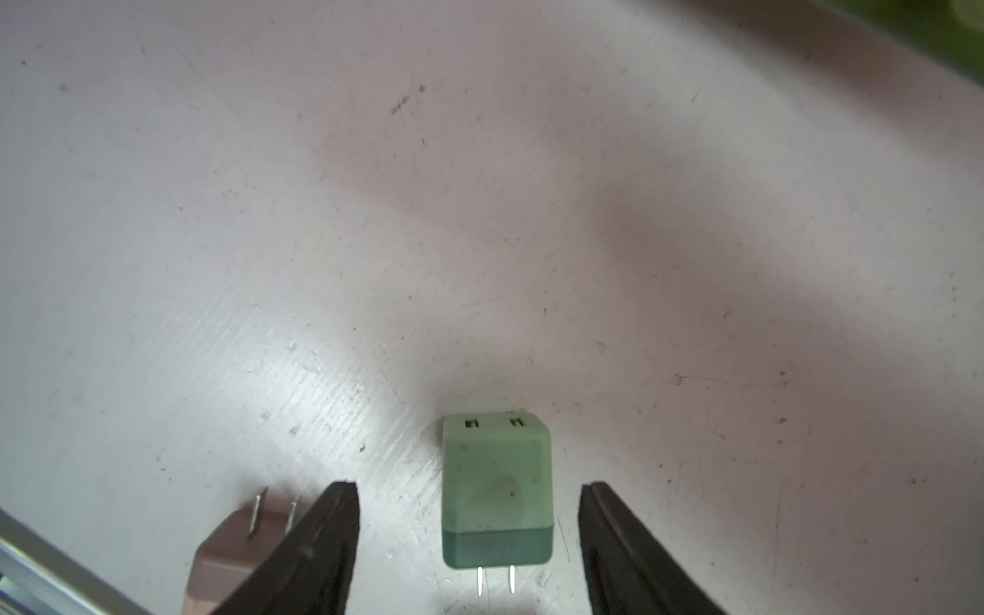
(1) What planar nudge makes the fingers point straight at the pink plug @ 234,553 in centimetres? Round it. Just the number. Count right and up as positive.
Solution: -8, -4
